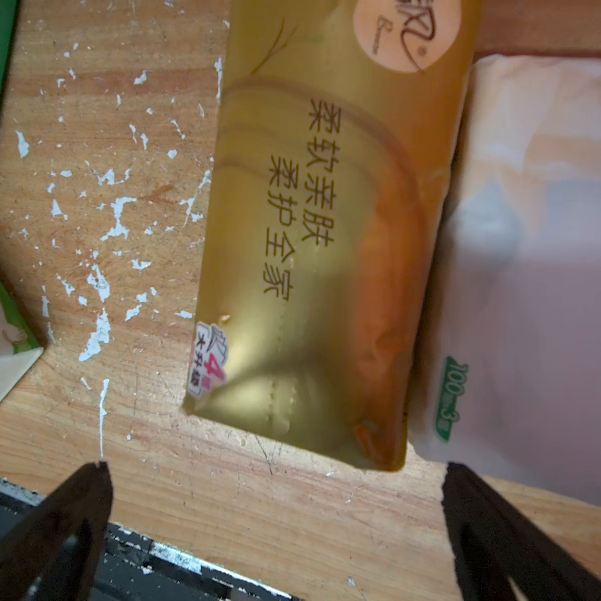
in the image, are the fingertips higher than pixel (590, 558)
Yes
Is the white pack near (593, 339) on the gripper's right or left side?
Right
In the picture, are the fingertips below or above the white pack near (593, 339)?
Below
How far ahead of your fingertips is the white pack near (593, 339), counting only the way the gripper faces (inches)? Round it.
1 inch
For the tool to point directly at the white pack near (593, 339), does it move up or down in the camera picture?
Up
